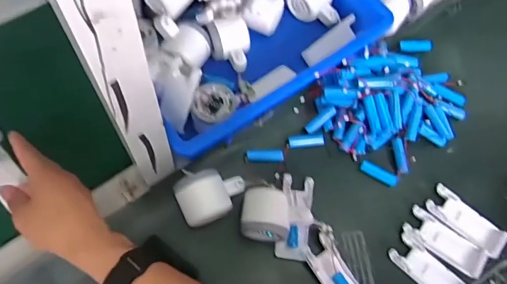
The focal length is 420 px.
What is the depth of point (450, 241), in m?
0.528
